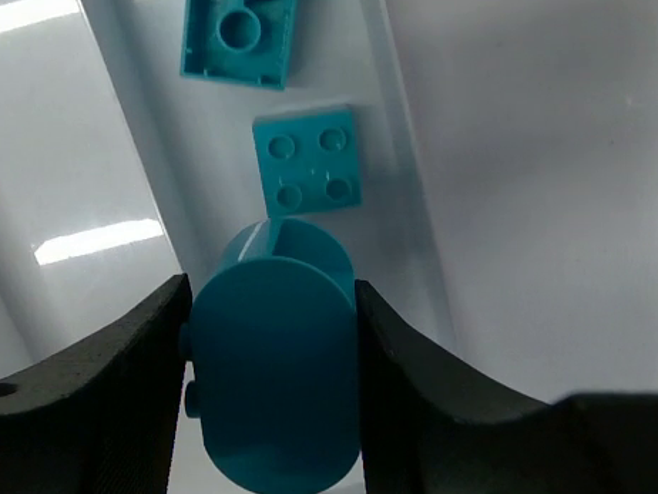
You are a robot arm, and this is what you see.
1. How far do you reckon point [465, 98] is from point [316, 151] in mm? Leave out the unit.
58
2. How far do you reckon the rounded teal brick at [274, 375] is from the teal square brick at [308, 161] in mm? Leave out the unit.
77
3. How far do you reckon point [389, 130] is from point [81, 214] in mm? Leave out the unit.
115
